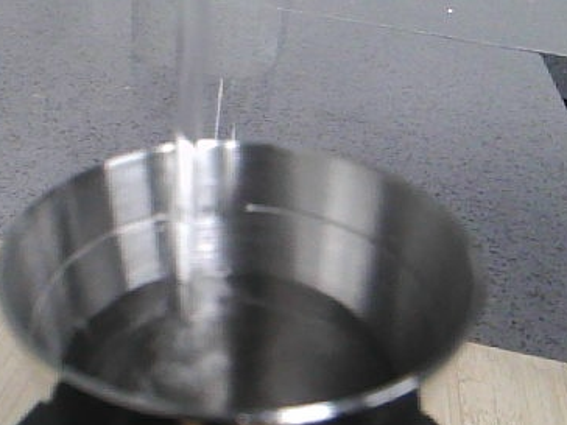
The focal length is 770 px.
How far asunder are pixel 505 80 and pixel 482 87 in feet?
0.111

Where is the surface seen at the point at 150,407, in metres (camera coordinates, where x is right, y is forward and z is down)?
(-0.012, 0.070, 0.017)

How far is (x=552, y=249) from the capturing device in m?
0.410

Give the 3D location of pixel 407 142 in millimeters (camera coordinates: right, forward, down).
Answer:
(79, 498, -45)

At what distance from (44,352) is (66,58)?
0.480m

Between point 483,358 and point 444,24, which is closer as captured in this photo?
point 483,358

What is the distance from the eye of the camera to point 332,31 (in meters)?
0.677

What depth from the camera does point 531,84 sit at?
631mm

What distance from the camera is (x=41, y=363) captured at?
3.17 inches

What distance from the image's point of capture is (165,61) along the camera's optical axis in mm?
557

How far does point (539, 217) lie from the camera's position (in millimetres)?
438

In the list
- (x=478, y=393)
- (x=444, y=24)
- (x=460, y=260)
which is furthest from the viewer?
(x=444, y=24)

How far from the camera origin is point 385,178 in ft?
0.405

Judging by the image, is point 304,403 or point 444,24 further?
point 444,24

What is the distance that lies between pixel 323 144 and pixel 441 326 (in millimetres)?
373

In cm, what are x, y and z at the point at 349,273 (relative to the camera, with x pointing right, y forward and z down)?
(1.1, 13.3, 1.0)

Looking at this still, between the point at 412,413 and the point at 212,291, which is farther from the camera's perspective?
the point at 212,291

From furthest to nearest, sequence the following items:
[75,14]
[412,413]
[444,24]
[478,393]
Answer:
1. [444,24]
2. [75,14]
3. [478,393]
4. [412,413]

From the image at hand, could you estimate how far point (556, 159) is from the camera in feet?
1.670

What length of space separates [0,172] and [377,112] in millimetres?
260

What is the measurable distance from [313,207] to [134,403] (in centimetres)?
6.8

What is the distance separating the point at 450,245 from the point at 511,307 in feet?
0.863

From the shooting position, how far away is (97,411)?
2.93 inches
